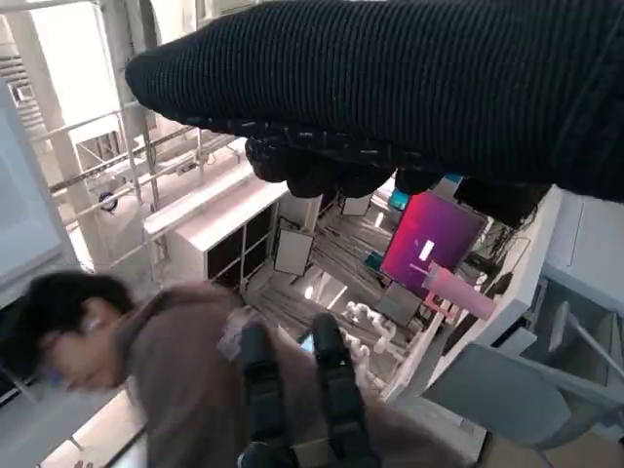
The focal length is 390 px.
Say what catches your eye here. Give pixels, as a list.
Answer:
- person (146, 370)

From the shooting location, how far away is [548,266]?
1.488m

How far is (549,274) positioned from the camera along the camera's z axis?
1.492 meters
